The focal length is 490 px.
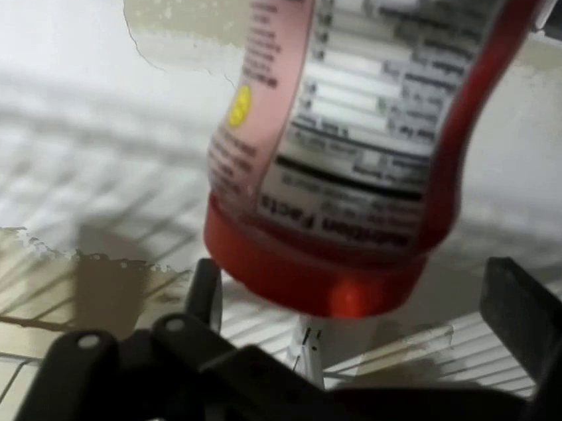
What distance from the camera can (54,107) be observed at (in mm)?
357

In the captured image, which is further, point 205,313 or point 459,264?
point 459,264

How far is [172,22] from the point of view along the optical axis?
34.2 centimetres

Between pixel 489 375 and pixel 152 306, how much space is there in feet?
1.17

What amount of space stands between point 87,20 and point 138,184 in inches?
4.90

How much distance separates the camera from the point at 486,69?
111mm

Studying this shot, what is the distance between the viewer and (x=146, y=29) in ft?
1.12

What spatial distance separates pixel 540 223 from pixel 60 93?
0.41 metres

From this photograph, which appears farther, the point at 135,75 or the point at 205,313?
the point at 135,75

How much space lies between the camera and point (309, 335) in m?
0.47

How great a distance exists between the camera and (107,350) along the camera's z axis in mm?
102

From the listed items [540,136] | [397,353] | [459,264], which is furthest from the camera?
[397,353]

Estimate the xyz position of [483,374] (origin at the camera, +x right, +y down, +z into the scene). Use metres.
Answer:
(0.212, 0.172, 0.519)

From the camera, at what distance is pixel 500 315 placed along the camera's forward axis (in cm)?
15.2

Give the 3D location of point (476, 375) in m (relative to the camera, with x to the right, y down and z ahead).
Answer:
(0.205, 0.174, 0.520)

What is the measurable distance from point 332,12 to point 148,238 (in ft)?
1.08

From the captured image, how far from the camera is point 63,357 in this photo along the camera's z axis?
0.322ft

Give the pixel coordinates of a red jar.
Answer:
(366,121)
